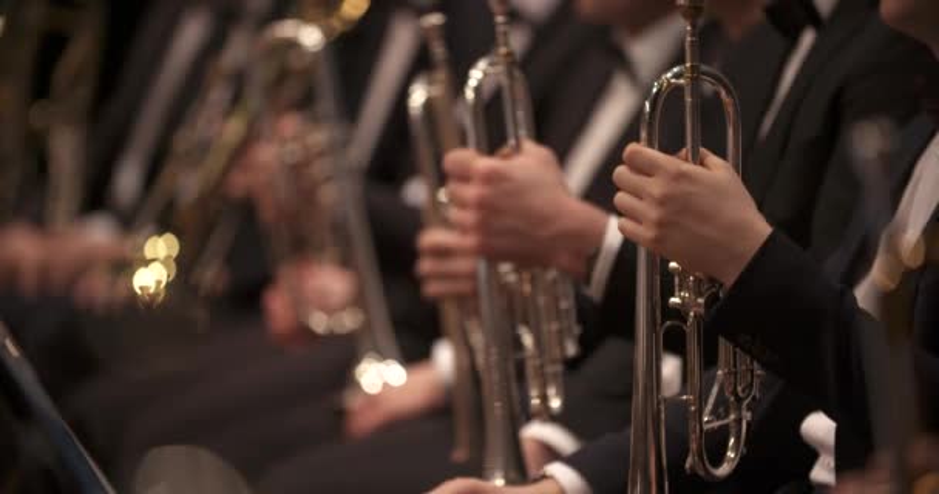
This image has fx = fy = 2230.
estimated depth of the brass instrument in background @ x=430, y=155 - 8.5 feet
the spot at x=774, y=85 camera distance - 7.0 feet
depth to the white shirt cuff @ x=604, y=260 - 7.3 feet
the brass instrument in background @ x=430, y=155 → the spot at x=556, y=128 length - 0.5 feet
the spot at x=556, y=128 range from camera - 8.6 feet
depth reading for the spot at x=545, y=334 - 7.4 feet
